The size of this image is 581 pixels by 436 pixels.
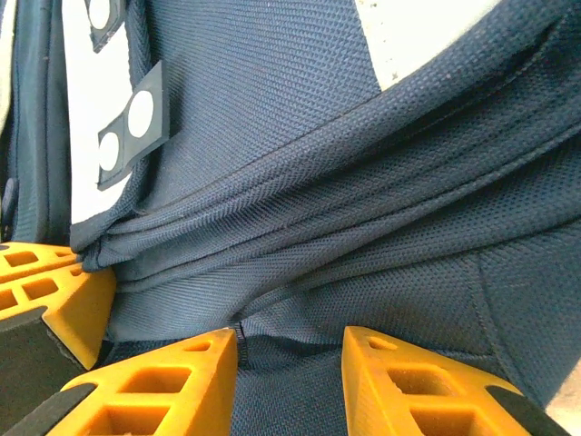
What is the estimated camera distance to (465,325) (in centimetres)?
7.7

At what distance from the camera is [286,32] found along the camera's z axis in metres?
0.079

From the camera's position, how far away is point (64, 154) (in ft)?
0.537

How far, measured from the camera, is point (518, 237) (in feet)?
0.227

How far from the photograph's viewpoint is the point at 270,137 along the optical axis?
81 mm

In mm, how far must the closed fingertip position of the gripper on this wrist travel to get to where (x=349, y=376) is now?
17

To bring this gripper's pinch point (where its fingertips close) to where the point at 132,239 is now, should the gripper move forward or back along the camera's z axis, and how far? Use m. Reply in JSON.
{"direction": "forward", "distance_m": 0.025}

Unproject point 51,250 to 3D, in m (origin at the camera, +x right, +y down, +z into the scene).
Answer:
(-0.102, 0.015, 0.153)

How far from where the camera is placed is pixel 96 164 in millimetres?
139

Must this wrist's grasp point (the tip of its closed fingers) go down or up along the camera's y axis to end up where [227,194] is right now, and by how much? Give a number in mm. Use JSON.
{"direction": "up", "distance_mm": 39}

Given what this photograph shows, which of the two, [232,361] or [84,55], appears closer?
[232,361]

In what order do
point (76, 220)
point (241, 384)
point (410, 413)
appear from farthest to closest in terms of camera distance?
point (76, 220) → point (241, 384) → point (410, 413)

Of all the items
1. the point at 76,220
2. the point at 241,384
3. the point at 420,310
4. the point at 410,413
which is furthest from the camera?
the point at 76,220

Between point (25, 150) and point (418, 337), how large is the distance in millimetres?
197

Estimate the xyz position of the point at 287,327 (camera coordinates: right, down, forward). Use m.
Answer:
(0.000, 0.032, 0.103)

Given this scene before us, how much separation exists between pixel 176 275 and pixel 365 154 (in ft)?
0.246

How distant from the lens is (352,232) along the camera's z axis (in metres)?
0.080

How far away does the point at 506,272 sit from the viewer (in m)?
0.070

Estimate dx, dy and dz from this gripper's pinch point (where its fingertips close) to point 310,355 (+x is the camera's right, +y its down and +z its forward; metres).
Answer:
(0.005, 0.006, 0.007)

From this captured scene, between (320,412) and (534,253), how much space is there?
2.57 inches

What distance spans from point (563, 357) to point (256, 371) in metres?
0.076

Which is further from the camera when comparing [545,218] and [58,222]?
[58,222]

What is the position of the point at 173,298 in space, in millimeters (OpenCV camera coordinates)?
(-39, 28, 120)

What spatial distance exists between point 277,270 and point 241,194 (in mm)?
22

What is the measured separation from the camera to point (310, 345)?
10.0cm

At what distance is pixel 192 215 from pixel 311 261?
0.035 m

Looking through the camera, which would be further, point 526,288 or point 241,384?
point 241,384
